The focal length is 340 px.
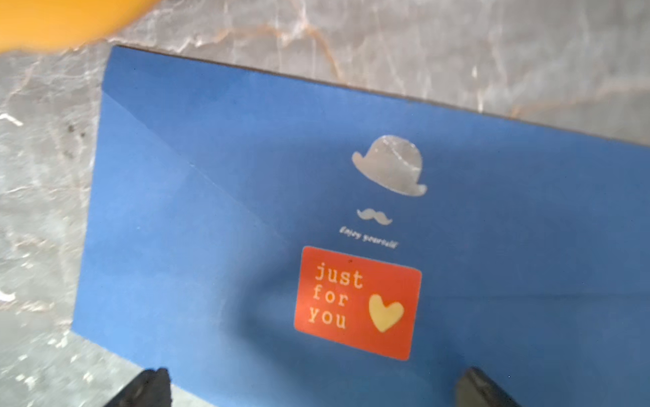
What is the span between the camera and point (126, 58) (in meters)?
0.123

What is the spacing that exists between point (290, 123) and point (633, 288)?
102mm

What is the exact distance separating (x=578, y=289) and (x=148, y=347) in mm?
143

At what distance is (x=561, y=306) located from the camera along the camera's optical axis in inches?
3.66

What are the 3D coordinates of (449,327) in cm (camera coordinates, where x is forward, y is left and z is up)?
(10.0, -3.6, -3.4)

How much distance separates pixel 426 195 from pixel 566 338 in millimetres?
50

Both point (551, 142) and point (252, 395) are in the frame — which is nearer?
point (551, 142)

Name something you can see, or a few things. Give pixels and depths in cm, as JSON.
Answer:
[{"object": "navy envelope", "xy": [515, 233], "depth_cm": 9.5}]

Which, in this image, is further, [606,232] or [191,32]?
[191,32]

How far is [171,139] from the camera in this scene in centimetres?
12.0

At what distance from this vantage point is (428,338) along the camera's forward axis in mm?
102

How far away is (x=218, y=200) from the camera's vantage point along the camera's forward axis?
0.116 metres

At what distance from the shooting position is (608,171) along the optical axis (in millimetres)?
89

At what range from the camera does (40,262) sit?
0.459 feet

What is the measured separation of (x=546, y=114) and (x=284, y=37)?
0.260 ft

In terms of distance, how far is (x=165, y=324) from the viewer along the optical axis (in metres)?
0.125

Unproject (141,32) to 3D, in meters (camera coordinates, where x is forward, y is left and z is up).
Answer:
(0.121, 0.069, 0.060)
